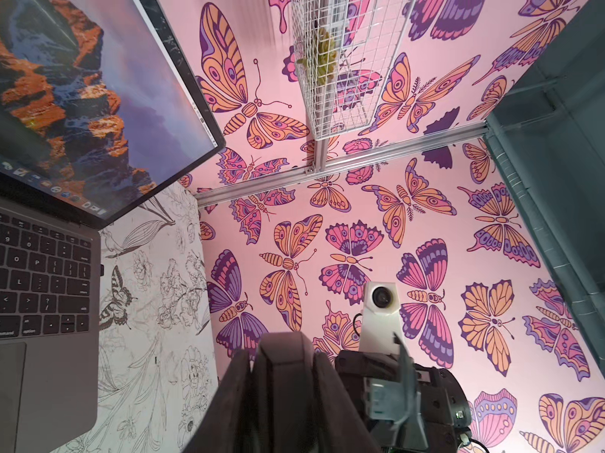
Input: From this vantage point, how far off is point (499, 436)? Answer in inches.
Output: about 25.1in
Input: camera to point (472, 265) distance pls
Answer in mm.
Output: about 737mm
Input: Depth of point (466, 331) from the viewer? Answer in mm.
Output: about 696mm
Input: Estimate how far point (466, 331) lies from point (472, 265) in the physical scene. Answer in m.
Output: about 0.163m
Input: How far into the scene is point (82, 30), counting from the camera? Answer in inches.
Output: about 6.6in
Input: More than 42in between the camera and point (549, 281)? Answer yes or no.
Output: no
